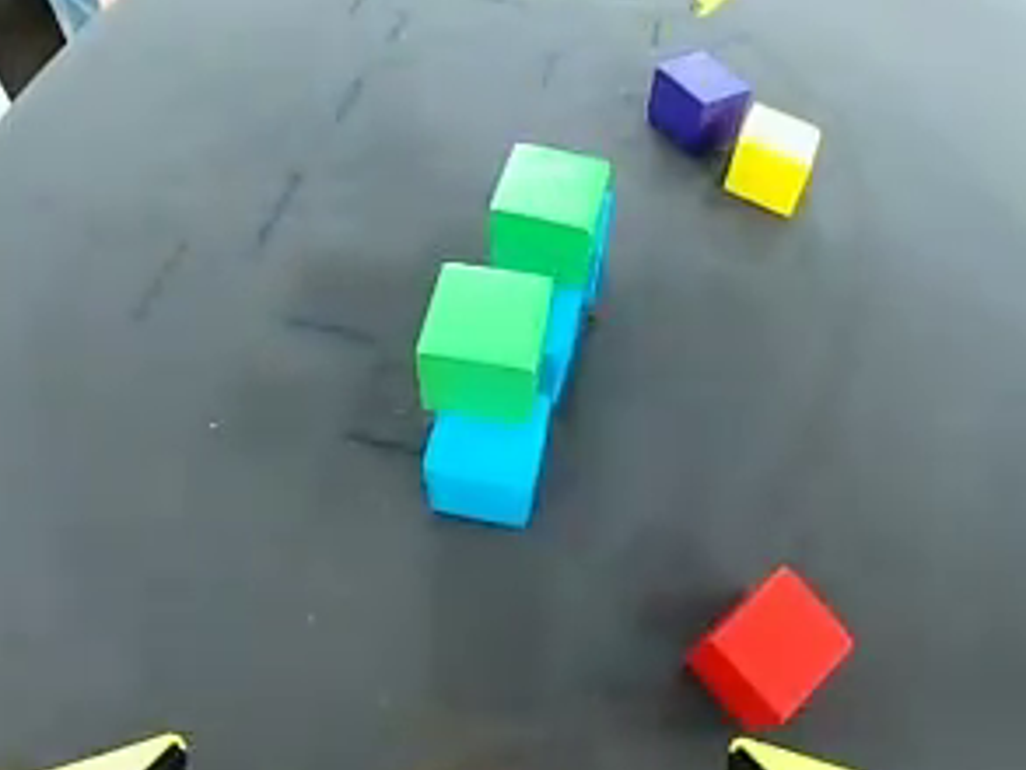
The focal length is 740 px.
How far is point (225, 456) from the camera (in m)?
0.237
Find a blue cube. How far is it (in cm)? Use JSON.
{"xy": [477, 467], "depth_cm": 19.7}
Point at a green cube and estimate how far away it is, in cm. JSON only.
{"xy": [477, 351], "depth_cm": 17.8}
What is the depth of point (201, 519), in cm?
22.8
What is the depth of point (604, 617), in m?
0.210
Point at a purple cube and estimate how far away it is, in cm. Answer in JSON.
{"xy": [695, 106], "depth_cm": 26.2}
